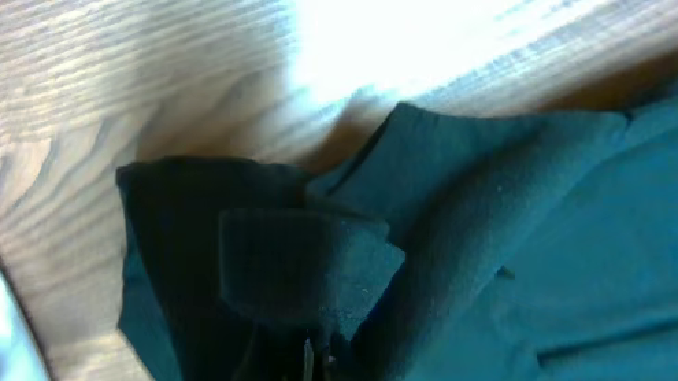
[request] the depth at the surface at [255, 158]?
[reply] 24.8 centimeters
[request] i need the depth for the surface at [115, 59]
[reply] 22.5 centimeters
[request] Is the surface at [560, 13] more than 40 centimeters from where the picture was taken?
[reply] nope
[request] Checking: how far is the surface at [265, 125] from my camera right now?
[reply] 24.3 centimeters
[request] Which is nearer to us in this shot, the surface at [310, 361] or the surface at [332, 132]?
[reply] the surface at [310, 361]
